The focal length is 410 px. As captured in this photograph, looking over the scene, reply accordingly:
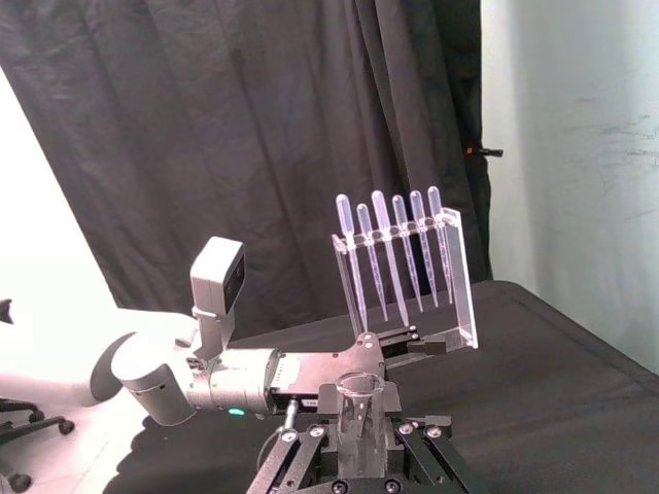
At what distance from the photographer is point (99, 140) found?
1.21m

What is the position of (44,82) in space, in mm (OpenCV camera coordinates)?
(-854, -505, 1188)

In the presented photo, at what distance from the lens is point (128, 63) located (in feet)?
3.71

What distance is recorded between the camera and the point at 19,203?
1.66 m

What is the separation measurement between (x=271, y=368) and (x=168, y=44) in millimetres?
1080

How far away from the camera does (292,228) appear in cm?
120.3

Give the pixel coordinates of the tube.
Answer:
(358, 390)

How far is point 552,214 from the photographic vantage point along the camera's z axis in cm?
104.9

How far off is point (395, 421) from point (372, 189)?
3.055 feet

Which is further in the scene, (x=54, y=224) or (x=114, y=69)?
(x=54, y=224)

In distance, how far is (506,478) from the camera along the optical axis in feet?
1.15

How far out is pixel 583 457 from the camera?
13.75 inches

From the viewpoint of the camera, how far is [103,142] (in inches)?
47.75

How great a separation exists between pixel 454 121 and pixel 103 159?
103.3cm

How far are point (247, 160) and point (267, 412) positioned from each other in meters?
0.93

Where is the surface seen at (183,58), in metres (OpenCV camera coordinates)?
(-0.410, -0.535, 1.102)

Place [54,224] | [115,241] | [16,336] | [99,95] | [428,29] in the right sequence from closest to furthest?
[16,336] → [428,29] → [99,95] → [115,241] → [54,224]

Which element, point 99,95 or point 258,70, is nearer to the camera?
point 258,70
